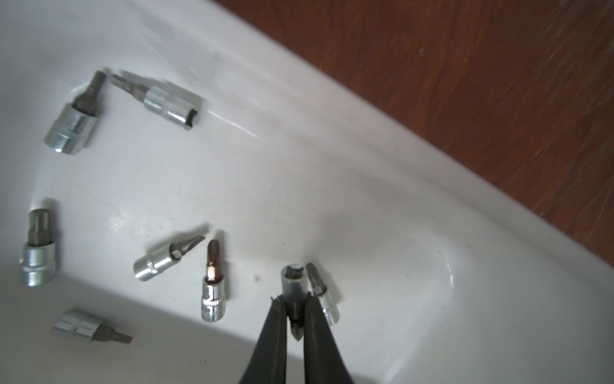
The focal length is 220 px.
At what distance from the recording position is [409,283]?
0.13 metres

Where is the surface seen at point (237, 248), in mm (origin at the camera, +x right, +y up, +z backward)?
(-31, -29, -113)

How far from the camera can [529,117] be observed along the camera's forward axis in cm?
11.2

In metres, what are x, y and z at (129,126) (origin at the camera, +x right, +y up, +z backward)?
(-0.073, 0.025, -0.094)

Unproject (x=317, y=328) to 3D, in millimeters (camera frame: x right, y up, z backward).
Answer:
(7, -44, -73)

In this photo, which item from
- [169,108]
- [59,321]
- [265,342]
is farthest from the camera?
[59,321]

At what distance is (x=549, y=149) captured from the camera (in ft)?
0.39

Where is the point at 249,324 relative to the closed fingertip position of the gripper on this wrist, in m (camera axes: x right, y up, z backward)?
(-0.028, -0.023, -0.030)

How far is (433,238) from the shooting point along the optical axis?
0.12 metres

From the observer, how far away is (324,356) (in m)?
0.06

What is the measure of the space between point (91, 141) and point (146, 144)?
2.3 cm

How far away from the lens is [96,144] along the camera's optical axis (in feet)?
0.31

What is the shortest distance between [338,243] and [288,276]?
0.133 ft

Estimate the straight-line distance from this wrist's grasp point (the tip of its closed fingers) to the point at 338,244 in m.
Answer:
0.04

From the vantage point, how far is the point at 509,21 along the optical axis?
0.10 meters

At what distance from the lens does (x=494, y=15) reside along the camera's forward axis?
0.10 metres

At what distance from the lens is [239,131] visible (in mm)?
98

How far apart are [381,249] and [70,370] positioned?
0.557 feet

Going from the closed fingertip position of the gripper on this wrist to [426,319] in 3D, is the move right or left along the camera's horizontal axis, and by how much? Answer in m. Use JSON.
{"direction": "right", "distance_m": 0.081}

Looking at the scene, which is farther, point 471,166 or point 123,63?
point 471,166

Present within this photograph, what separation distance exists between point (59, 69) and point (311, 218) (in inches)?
4.61

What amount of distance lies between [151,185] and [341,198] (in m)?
0.09

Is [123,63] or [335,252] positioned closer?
[123,63]

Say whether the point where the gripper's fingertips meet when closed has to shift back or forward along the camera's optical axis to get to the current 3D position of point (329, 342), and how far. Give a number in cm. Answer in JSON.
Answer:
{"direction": "back", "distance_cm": 2.7}

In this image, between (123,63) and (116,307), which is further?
(116,307)

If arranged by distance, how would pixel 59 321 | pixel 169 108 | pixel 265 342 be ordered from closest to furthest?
pixel 265 342 → pixel 169 108 → pixel 59 321
